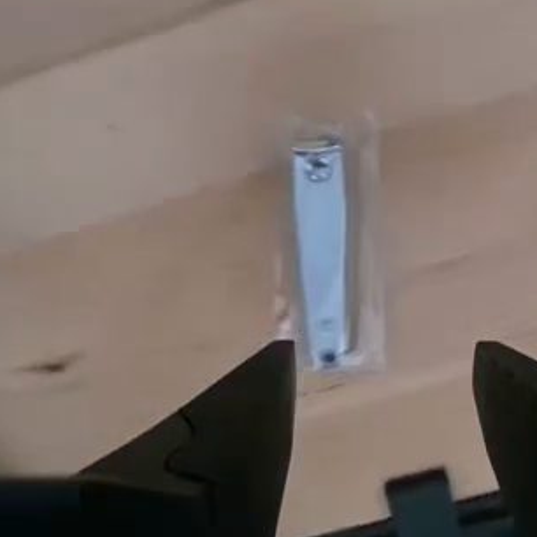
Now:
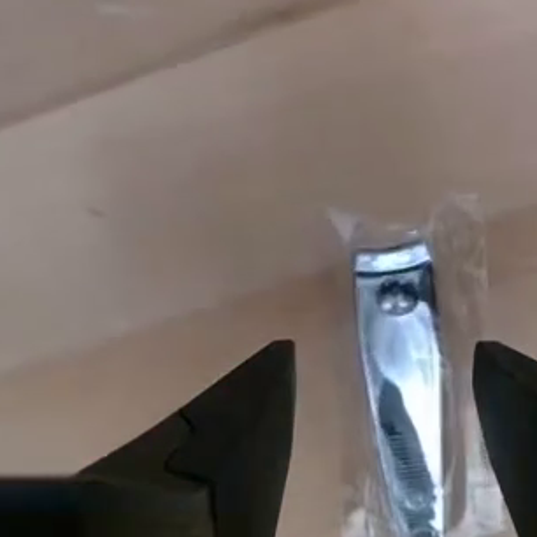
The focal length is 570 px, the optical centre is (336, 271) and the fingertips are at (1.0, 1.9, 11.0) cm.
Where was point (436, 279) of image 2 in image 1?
[346, 161]
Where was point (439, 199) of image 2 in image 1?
[350, 113]
